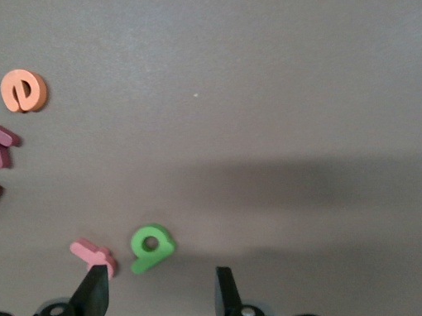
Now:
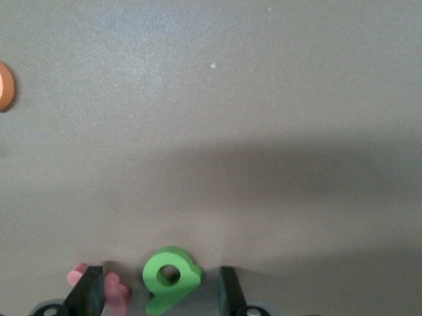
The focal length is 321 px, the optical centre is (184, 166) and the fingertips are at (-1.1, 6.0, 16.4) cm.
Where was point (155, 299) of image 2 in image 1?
[139, 261]
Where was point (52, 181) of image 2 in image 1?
[68, 168]
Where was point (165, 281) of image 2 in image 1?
[147, 248]
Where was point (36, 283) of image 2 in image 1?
[48, 245]
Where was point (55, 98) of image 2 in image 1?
[76, 106]
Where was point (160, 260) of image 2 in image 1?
[145, 233]
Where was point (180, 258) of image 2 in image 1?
[160, 232]
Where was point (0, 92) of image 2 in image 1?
[36, 98]
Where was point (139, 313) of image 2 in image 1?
[126, 270]
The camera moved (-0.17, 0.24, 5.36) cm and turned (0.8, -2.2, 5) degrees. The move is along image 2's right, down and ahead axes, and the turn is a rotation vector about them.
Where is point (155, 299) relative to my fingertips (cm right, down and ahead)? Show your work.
Match in image 1: (139, 261)
Lens distortion: small
With the camera's turn undone = (139, 261) rotated by (-0.8, 2.2, -5) degrees = (160, 269)
Disparity in y = 269 - 299 = -30 px
Pixels from centre = 269 - 166 = 103 px
Depth = (focal length × move down - pixels from centre × move ahead) / disparity = (321 × 0.24 - 103 × 5.36) / (-30) = (77.04 - 552.08) / (-30) = -475.04 / (-30) = 15.8 cm
Right of the camera = (x - centre x) × depth / focal length = (155 - 184) × 15.8 / 321 = -1.4 cm
Down from the camera = (y - centre y) × depth / focal length = (299 - 166) × 15.8 / 321 = 6.5 cm
From the fingertips = (right, down, depth) - fingertips = (-1.4, 6.5, 15.8) - (-1.1, 6.0, 16.4) = (-0.3, 0.5, -0.6) cm
Is that point where the fingertips would close? yes
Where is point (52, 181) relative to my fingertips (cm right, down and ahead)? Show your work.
Match in image 1: (68, 168)
Lens distortion: small
With the camera's turn undone = (68, 168) rotated by (-0.8, 2.2, -5) degrees = (82, 182)
Disparity in x = 82 - 52 = 30 px
Pixels from centre = 82 - 184 = -102 px
Depth = (focal length × move right - pixels from centre × move ahead) / disparity = (321 × (-0.17) - (-102) × 5.36) / 30 = (-54.57 - (-546.72)) / 30 = 492.15 / 30 = 16.4 cm
Right of the camera = (x - centre x) × depth / focal length = (52 - 184) × 16.4 / 321 = -6.7 cm
Down from the camera = (y - centre y) × depth / focal length = (181 - 166) × 16.4 / 321 = 0.8 cm
From the fingertips = (right, down, depth) - fingertips = (-6.7, 0.8, 16.4) - (-1.1, 6.0, 16.4) = (-5.6, -5.2, 0.0) cm
Is that point where the fingertips would close? no
